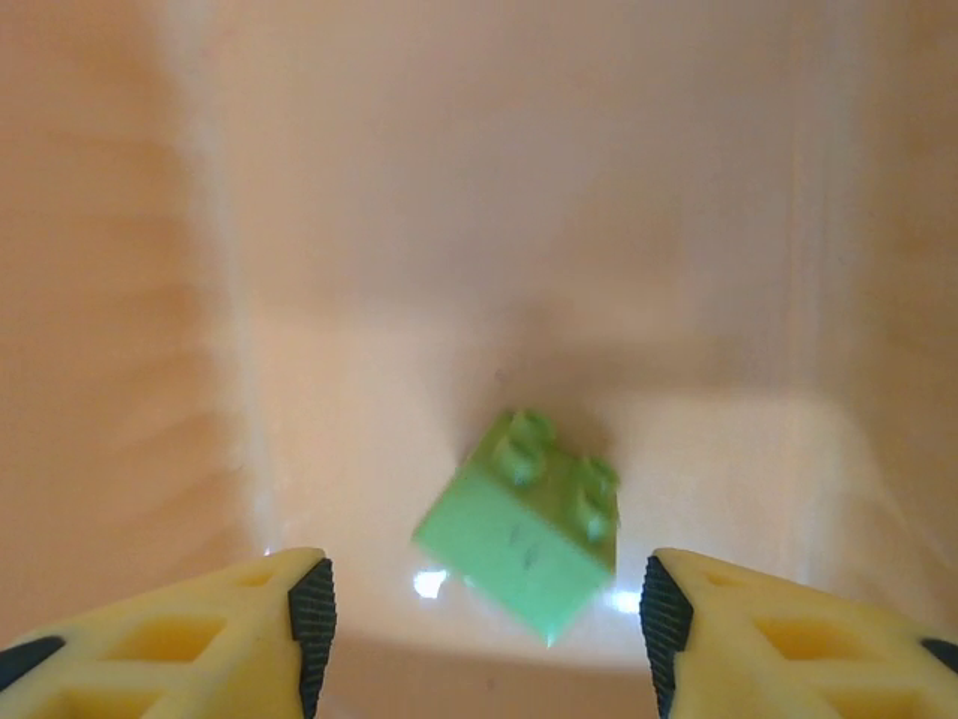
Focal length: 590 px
How far away from the viewer does the green brick sit? Give it in inches. Digits only.
Answer:
3.8
Would a 0.7 inches slot accommodate the green brick widthwise?
Answer:
nope
